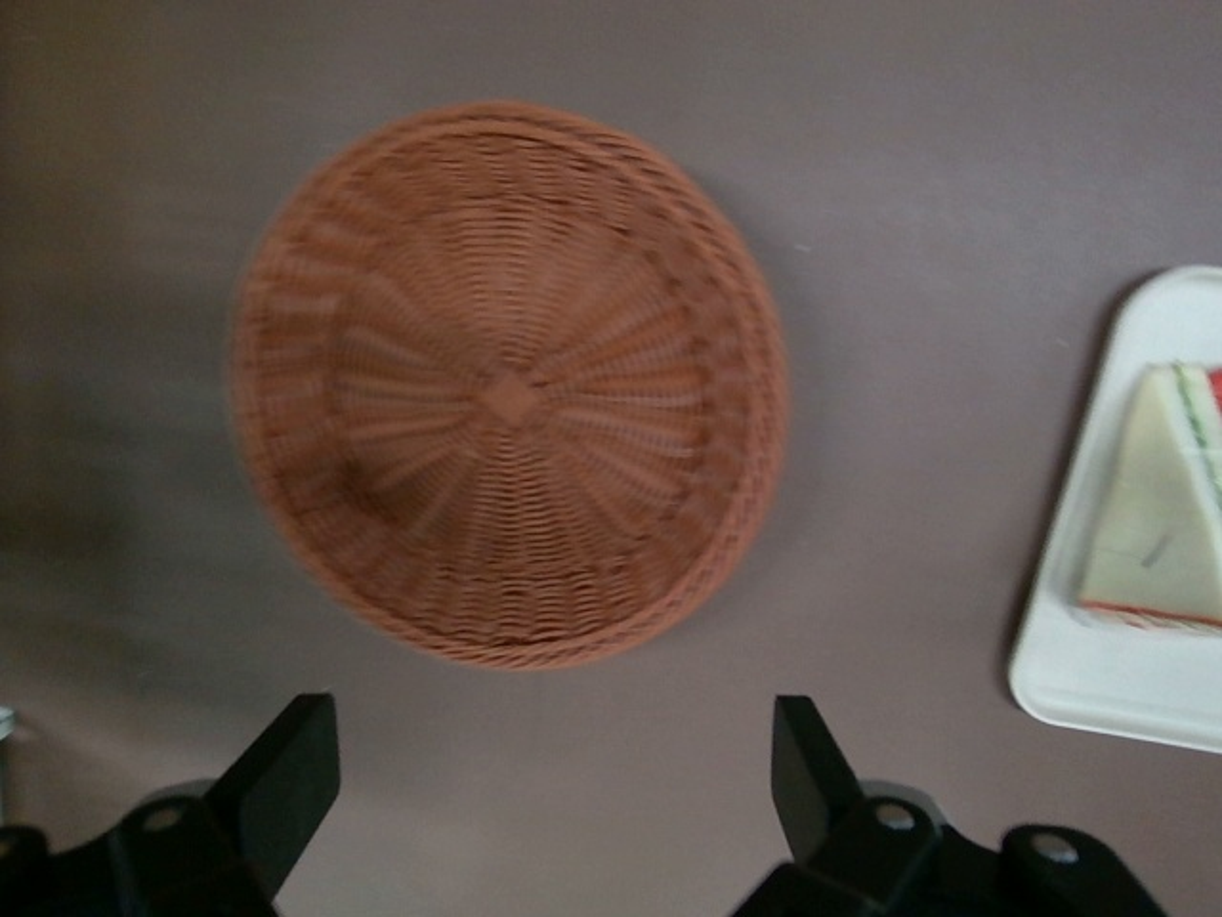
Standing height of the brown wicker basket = 0.06 m
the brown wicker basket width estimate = 0.29 m
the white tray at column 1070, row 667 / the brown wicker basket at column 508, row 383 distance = 0.37 m
